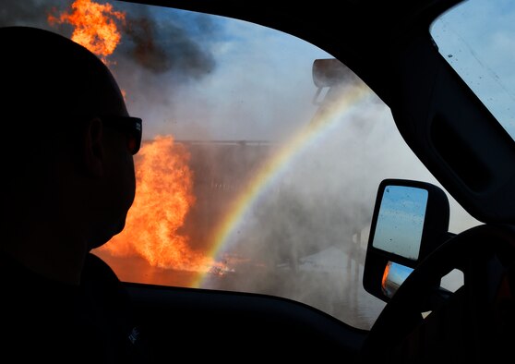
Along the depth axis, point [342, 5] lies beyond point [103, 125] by 0.57 m.
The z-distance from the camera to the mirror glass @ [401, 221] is 1.74 m.
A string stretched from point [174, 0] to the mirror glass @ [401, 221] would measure 1.10 m.
